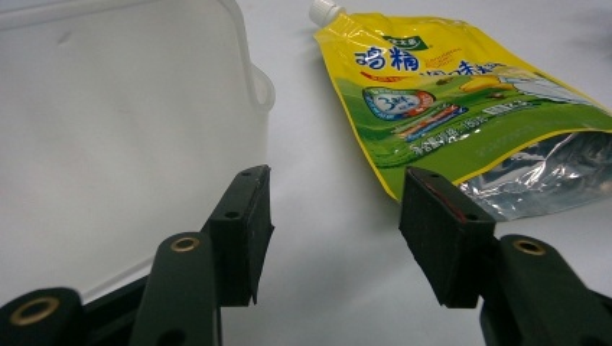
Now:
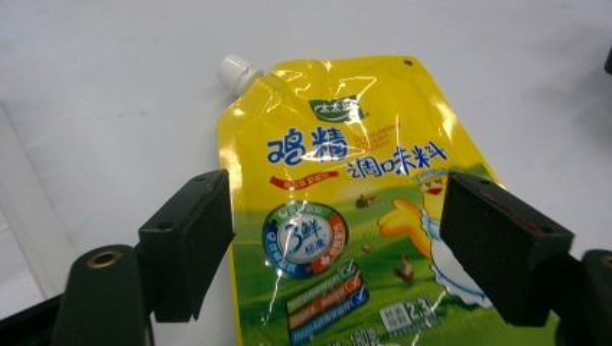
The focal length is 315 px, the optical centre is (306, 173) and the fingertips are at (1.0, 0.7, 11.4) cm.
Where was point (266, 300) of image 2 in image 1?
[375, 130]
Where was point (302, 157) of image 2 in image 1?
[383, 65]
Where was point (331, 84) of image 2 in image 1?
[398, 29]
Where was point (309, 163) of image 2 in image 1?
[389, 69]
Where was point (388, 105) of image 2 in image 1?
[448, 41]
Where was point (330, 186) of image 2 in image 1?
[409, 81]
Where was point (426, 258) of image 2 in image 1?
[511, 90]
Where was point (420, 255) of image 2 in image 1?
[506, 89]
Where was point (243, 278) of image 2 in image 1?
[355, 113]
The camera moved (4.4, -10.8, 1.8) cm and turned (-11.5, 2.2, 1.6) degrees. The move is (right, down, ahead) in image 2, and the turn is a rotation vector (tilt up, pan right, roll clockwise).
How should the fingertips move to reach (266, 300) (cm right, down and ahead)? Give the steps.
Same point in image 1: (375, 130)
Lens distortion: small
Corrected for the turn = (375, 130) rotated by (11.5, -2.2, -1.6) degrees = (363, 62)
Disparity in y = 62 - 300 = -238 px
Pixels from centre = 62 - 173 = -111 px
Depth = (focal length · move down - pixels from centre · move ahead) / disparity = (315 · (-10.8) - (-111) · 1.8) / (-238) = (-3402 - (-199.8)) / (-238) = -3202.2 / (-238) = 13.5 cm
Right of the camera = (x - centre x) · depth / focal length = (266 - 306) · 13.5 / 315 = -1.7 cm
Down from the camera = (y - centre y) · depth / focal length = (300 - 173) · 13.5 / 315 = 5.4 cm
Offset = (right, down, depth) - fingertips = (-1.7, 5.4, 13.5) - (1.0, 0.7, 11.4) = (-2.7, 4.7, 2.1) cm
Between the fingers? no
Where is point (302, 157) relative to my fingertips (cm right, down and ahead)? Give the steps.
Same point in image 1: (383, 65)
Lens distortion: small
Corrected for the turn = (383, 65) rotated by (11.5, -2.2, -1.6) degrees = (373, -13)
Disparity in y = -13 - 157 = -170 px
Pixels from centre = -13 - 173 = -186 px
Depth = (focal length · move down - pixels from centre · move ahead) / disparity = (315 · (-10.8) - (-186) · 1.8) / (-170) = (-3402 - (-334.8)) / (-170) = -3067.2 / (-170) = 18.0 cm
Right of the camera = (x - centre x) · depth / focal length = (302 - 306) · 18.0 / 315 = -0.2 cm
Down from the camera = (y - centre y) · depth / focal length = (157 - 173) · 18.0 / 315 = -0.9 cm
Offset = (right, down, depth) - fingertips = (-0.2, -0.9, 18.0) - (1.0, 0.7, 11.4) = (-1.2, -1.6, 6.6) cm
Between the fingers? no
